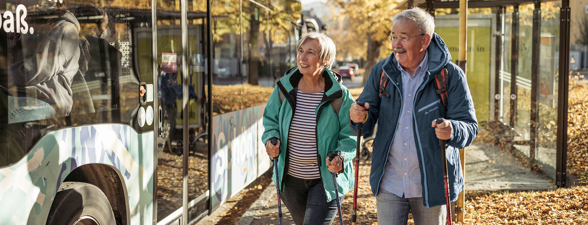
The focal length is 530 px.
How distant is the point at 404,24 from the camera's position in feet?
10.2

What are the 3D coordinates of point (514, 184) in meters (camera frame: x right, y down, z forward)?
(3.21, 1.04, 7.75)

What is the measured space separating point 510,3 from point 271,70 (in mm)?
3709

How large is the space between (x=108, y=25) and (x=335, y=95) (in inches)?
60.7

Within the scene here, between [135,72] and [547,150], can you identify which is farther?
[547,150]

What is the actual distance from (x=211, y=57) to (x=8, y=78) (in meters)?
2.95

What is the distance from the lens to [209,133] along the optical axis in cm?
532

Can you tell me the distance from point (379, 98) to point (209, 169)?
100 inches

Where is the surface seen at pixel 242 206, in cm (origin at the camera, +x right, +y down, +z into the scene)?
(-70, 128, 720)

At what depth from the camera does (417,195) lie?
3154 mm

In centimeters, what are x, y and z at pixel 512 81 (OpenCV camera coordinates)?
(368, -52, 895)

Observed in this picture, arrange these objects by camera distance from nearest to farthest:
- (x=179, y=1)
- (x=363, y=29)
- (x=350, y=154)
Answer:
1. (x=350, y=154)
2. (x=179, y=1)
3. (x=363, y=29)

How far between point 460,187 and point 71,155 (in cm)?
228

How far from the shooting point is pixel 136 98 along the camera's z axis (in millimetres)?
3822

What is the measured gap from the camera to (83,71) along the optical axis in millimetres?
3111

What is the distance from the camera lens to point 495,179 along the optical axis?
799cm

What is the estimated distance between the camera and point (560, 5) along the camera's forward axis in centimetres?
747

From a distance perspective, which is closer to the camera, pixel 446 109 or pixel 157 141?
pixel 446 109

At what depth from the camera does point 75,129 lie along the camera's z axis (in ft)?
9.95

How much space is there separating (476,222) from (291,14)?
5.23 m

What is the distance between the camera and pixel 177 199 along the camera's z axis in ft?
15.4

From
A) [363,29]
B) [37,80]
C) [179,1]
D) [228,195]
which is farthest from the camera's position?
[363,29]

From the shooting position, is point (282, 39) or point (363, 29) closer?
point (282, 39)
